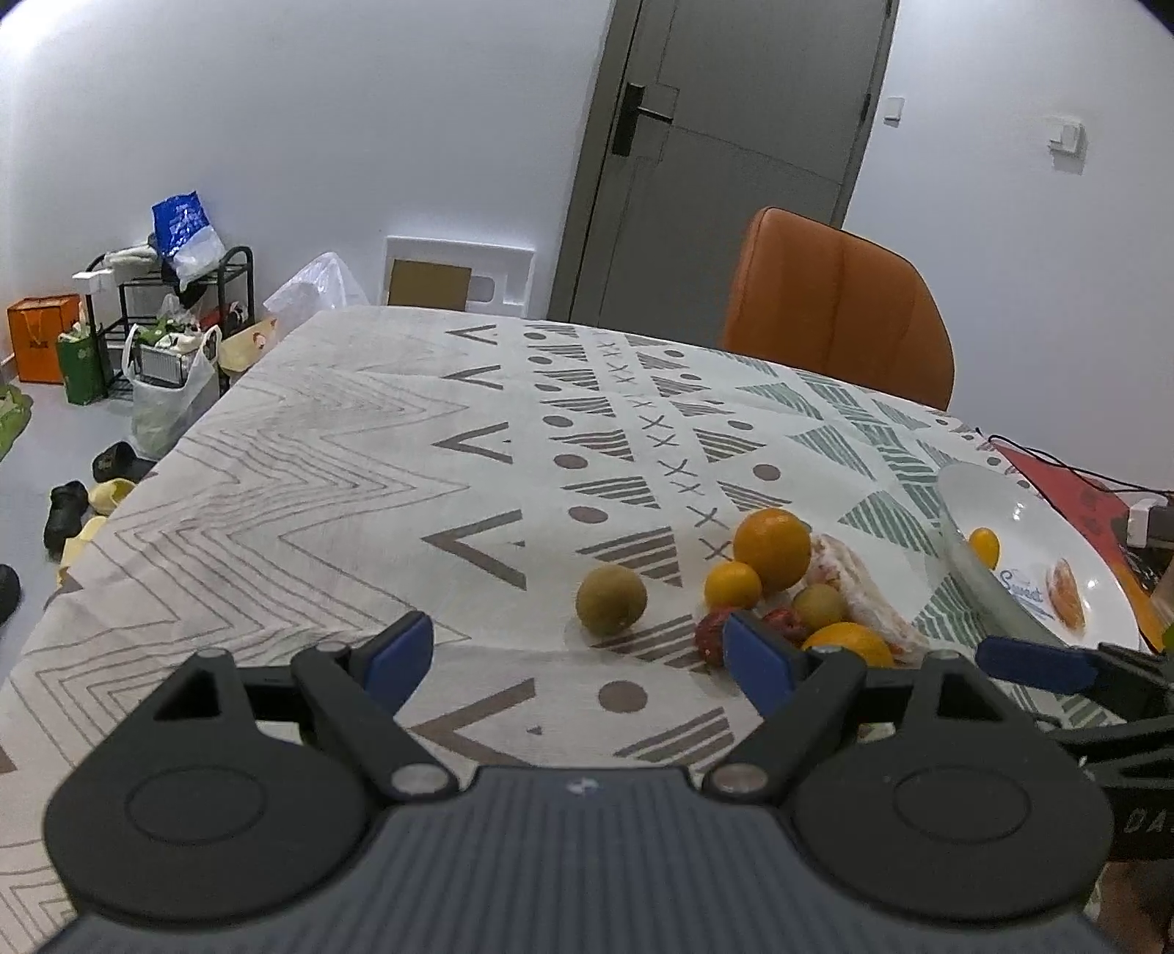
will need to grip the brownish-green fruit @ (613, 597), how wide is it
1. 5.4 centimeters 2. 2.8 centimeters
2

Compare the depth of the brownish-green fruit @ (613, 597) and the plastic bag @ (323, 286); which is closer to the camera?
1. the plastic bag 2. the brownish-green fruit
2

Tell me the distance from the viewpoint to the white plate @ (1037, 538).
1. 17.7 centimeters 2. 60.3 centimeters 3. 32.7 centimeters
3

